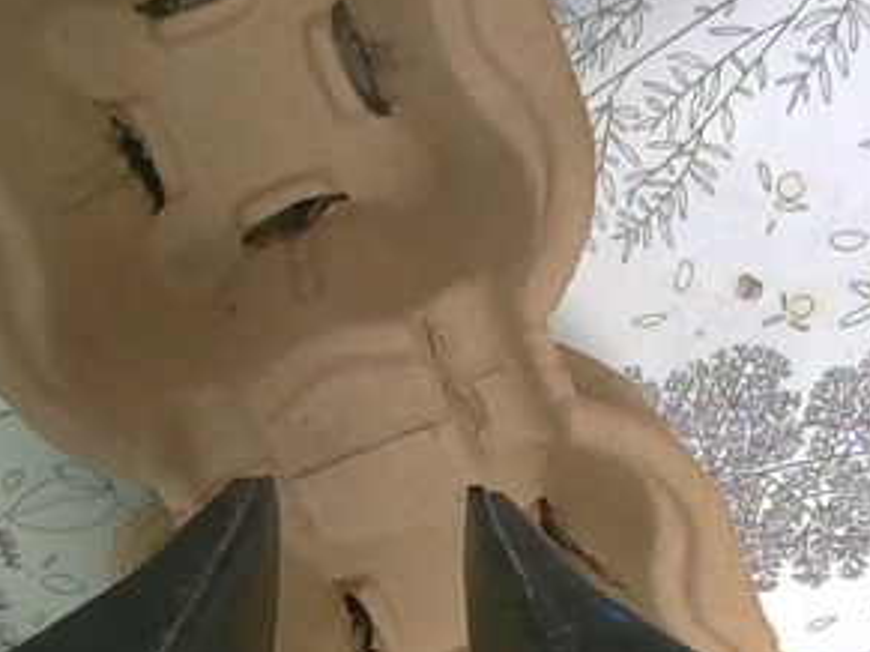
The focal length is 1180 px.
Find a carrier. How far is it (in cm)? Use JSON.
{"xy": [210, 91], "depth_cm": 22.0}
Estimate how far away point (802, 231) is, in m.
0.264
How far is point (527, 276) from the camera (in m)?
0.186
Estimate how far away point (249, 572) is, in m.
0.119
